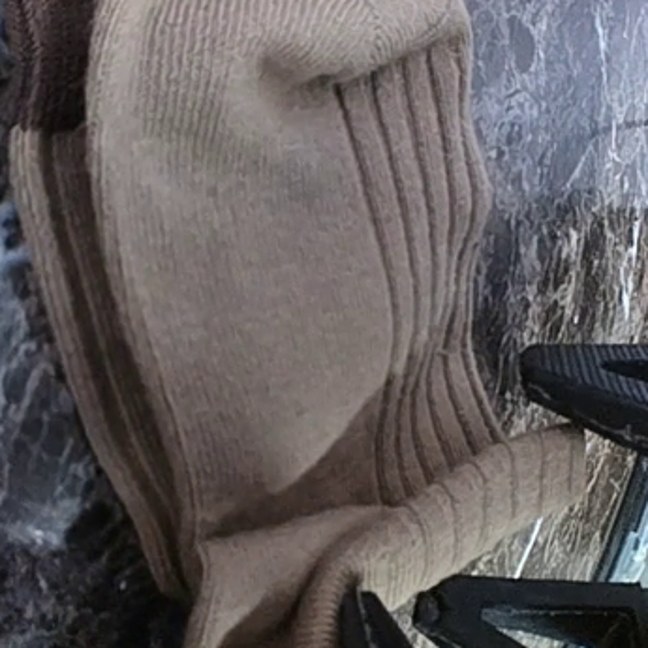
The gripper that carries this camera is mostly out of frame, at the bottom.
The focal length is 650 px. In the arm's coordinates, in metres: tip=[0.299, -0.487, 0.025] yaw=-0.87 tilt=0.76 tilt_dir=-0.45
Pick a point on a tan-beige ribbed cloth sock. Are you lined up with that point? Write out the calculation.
Tan-beige ribbed cloth sock: pixel (254, 226)
Spot straight below the gripper: (260, 622)
Error right in the image ≈ 0.003 m
Error up in the image ≈ 0.061 m
Image right, in the arm's axes = (cos(yaw), sin(yaw)) = (cos(-0.87), sin(-0.87)) = (0.645, -0.764)
Image up, in the arm's axes = (-sin(yaw), cos(yaw)) = (0.764, 0.645)
Move = error right · image right + error up · image up = 0.003 · (0.645, -0.764) + 0.061 · (0.764, 0.645) = (0.049, 0.037) m
Target = tip + move = (0.299, -0.487) + (0.049, 0.037) = (0.348, -0.450) m
Length of the move = √(0.049² + 0.037²) = 0.061 m
Lined up (within 0.02 m)? 0.061 ≥ 0.02, so no
